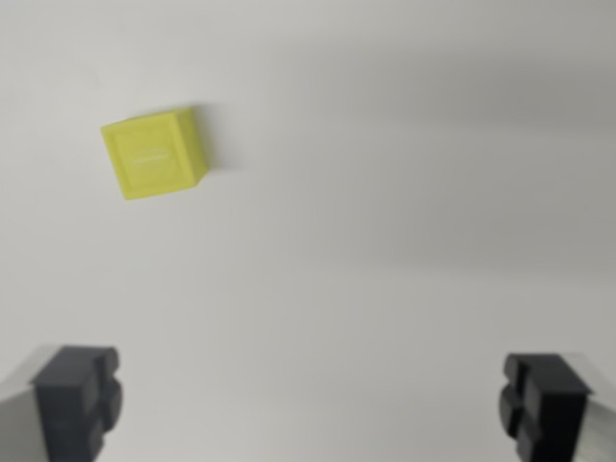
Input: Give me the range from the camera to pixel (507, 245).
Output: Approximately 43.8cm
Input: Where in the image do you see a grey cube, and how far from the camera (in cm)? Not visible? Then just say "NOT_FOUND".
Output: NOT_FOUND
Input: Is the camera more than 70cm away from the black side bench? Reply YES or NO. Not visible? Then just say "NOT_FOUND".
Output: NOT_FOUND
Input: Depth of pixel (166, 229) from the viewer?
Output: Approximately 42.3cm
